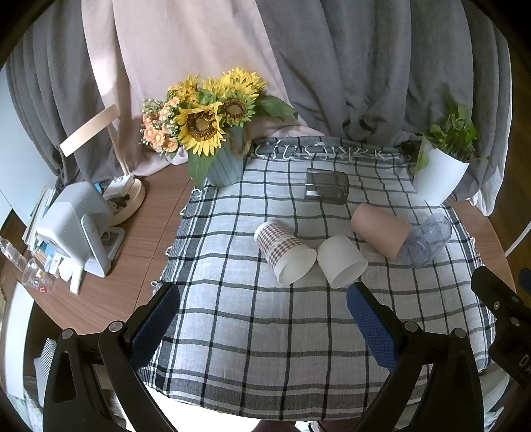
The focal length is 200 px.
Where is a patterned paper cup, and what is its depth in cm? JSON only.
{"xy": [290, 258], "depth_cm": 28.1}
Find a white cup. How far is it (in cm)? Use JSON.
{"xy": [341, 263], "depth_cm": 27.1}
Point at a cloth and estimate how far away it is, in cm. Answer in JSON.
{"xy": [249, 345], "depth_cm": 26.6}
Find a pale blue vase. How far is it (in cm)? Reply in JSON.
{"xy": [225, 170], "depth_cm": 46.3}
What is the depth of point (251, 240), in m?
0.389
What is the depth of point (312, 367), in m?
0.234
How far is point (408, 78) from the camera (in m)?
0.286
